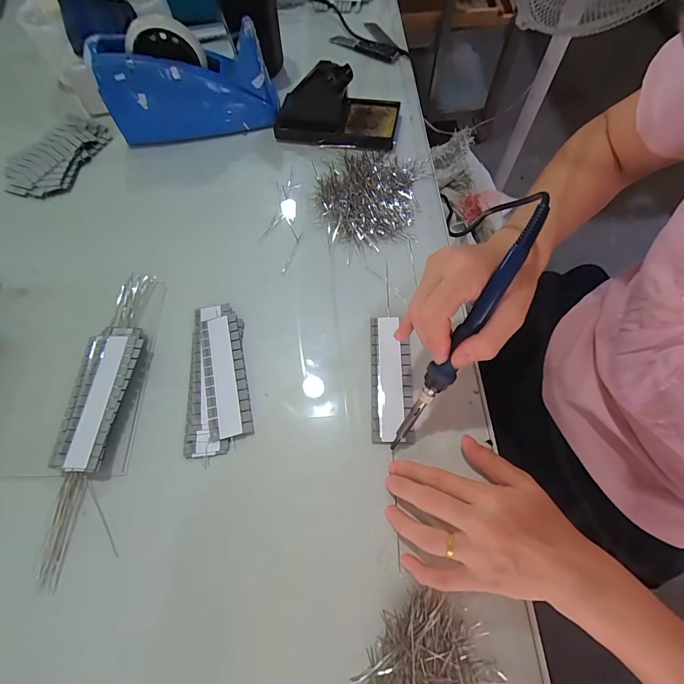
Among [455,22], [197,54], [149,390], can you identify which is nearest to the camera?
[149,390]

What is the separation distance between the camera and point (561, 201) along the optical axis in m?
0.37

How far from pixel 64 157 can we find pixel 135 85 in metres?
0.14

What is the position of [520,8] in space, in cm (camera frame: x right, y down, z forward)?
(31.9, -59.7, 66.5)

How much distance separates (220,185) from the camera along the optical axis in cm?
48.1

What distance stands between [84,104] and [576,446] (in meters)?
0.76

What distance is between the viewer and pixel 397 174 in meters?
0.47

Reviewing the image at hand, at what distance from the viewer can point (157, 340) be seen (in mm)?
394

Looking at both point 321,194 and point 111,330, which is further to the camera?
point 321,194

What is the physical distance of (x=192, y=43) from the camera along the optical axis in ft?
1.42

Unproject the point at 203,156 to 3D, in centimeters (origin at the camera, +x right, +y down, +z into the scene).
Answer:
(-18.7, -25.1, 50.2)

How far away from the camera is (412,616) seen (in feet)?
0.91

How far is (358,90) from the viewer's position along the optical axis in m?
0.51

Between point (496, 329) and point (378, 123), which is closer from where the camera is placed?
point (496, 329)

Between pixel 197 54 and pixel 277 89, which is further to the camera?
pixel 277 89

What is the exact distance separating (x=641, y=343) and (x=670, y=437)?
0.08 meters

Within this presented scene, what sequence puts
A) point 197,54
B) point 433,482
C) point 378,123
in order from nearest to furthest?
1. point 433,482
2. point 197,54
3. point 378,123

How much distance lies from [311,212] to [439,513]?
34.9cm

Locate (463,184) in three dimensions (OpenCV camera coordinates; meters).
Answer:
(0.311, -0.403, 0.950)

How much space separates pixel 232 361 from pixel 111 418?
0.12 meters

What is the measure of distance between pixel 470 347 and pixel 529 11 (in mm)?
783

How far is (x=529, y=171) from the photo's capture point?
5.303 ft

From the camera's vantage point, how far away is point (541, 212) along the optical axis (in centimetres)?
24.2
